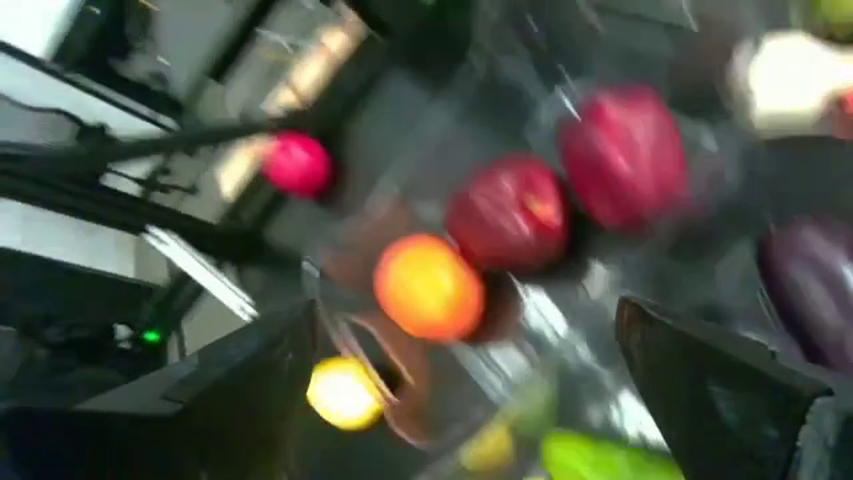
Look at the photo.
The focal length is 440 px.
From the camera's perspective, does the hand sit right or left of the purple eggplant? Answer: Left
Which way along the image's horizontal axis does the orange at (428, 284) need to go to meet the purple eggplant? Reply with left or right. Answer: Right
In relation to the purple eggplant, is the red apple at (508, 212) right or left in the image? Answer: Left
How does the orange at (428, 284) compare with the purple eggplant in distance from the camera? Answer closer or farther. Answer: Farther
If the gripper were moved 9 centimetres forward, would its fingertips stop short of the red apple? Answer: Yep
